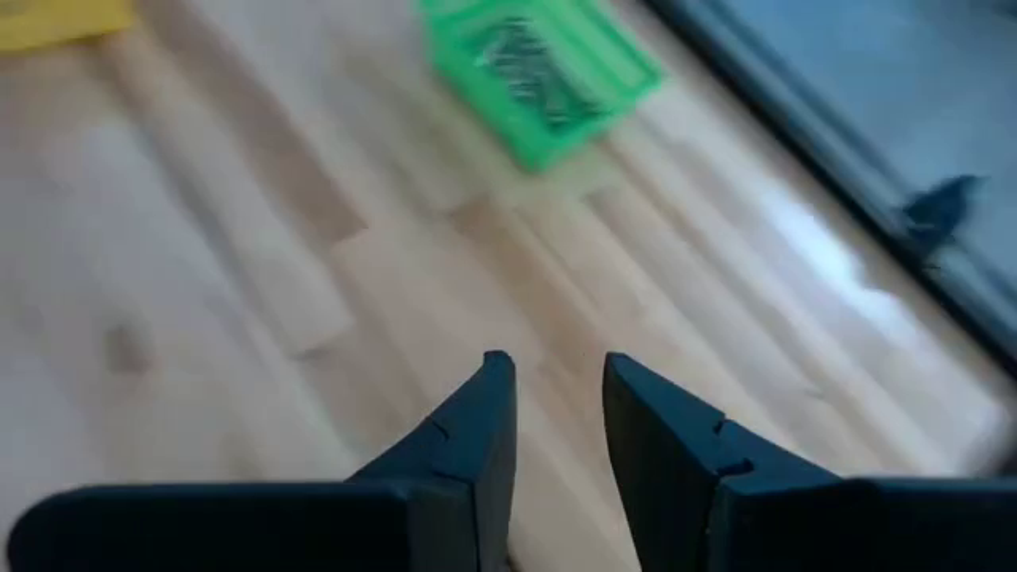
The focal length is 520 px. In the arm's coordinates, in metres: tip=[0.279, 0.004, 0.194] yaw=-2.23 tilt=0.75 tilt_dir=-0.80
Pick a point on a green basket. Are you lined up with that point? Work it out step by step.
Green basket: at (606, 73)
Going straight down, the gripper lands at: (487, 449)
Offset right in the picture ≈ 0.080 m
Offset up in the picture ≈ 0.272 m
Picture right, in the arm's axes = (cos(yaw), sin(yaw)) = (cos(-2.23), sin(-2.23)) = (-0.612, -0.790)
Picture up, in the arm's axes = (-sin(yaw), cos(yaw)) = (0.790, -0.612)
Move = offset right × picture right + offset up × picture up = 0.080 × (-0.612, -0.790) + 0.272 × (0.790, -0.612) = (0.166, -0.230) m
Goal = tip + move = (0.279, 0.004) + (0.166, -0.230) = (0.445, -0.226) m
Length of the move = √(0.166² + (-0.230)²) = 0.284 m
Lined up (within 0.02 m)? 0.284 ≥ 0.02, so no
